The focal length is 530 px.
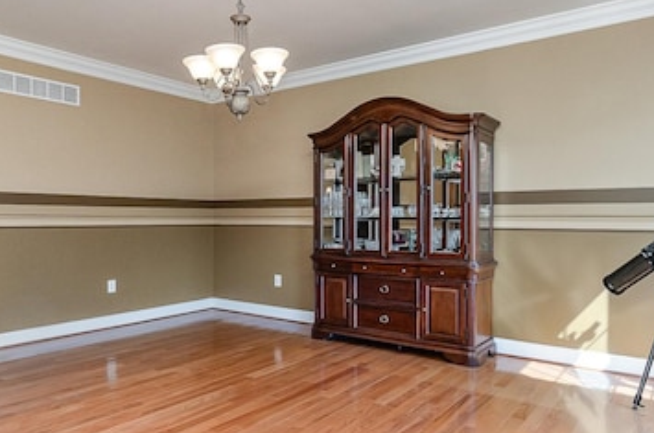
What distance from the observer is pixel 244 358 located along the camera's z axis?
4097 millimetres

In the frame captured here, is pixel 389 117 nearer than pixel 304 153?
Yes

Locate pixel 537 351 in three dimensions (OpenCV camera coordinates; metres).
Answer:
(1.58, 1.02, 4.18)

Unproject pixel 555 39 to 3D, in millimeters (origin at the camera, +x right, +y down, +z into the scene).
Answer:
(1686, -1317, 4144)

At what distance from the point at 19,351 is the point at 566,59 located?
4813 millimetres

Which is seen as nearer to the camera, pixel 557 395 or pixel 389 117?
pixel 557 395

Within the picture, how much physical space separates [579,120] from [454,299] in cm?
159

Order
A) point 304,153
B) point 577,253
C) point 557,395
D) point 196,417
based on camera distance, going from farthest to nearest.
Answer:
point 304,153 > point 577,253 > point 557,395 > point 196,417

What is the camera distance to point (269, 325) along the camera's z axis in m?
5.37

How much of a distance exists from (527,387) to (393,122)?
2166 mm

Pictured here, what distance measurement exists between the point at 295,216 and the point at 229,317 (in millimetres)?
1318

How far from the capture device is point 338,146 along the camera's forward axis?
4.68 m

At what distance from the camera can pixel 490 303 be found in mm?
4364

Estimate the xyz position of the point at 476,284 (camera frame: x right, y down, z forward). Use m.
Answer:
(1.08, 0.50, 4.03)

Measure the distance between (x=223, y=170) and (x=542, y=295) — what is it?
3.60 m

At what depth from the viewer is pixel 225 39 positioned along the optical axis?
4.35 m

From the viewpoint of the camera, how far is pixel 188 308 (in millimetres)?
5850

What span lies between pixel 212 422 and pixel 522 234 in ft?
9.06

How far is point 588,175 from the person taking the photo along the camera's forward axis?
4030 millimetres

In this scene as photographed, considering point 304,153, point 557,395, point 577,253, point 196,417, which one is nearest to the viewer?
point 196,417

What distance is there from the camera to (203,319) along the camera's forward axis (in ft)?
18.2

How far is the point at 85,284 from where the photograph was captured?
4.86 m
